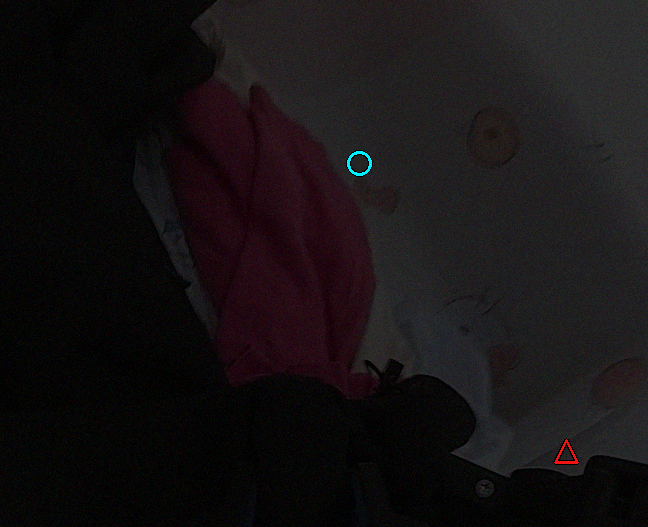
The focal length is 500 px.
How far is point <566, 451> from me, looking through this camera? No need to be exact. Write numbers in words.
forty-six centimetres
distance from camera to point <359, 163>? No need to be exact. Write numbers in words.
fifty-one centimetres
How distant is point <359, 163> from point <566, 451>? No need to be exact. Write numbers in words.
thirty-seven centimetres
